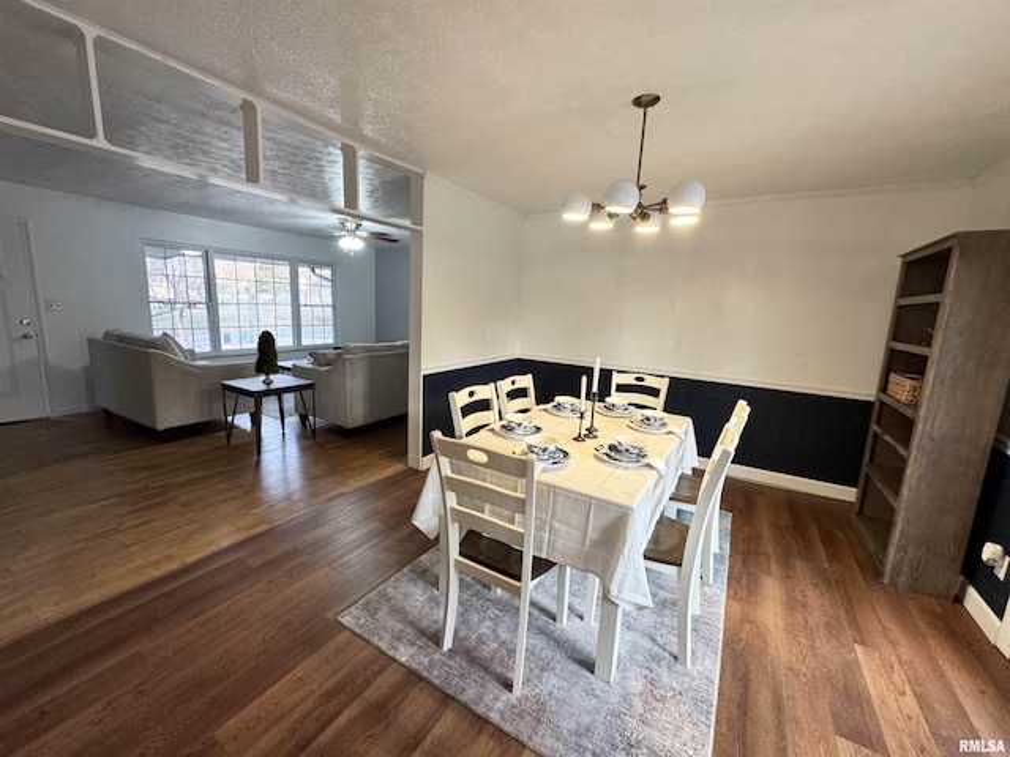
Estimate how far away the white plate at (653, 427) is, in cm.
235.2
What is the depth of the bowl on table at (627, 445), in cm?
192.7
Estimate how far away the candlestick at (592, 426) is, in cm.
225.0
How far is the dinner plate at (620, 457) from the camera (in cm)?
183.4
